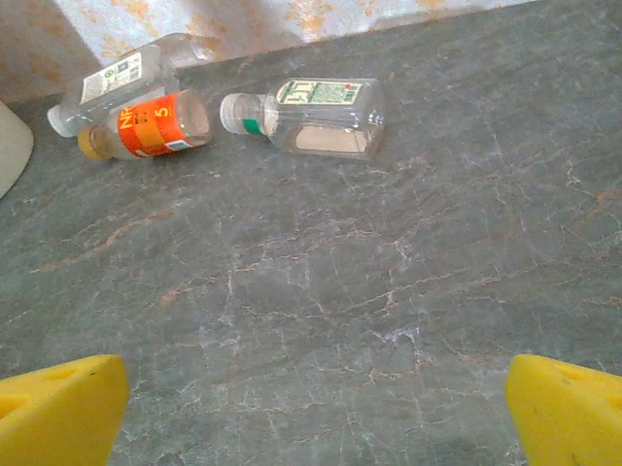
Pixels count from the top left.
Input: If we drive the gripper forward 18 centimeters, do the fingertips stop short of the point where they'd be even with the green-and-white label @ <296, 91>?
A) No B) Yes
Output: B
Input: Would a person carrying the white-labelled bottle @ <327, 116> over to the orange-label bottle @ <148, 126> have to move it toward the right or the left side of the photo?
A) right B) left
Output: B
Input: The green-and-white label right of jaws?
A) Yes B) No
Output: B
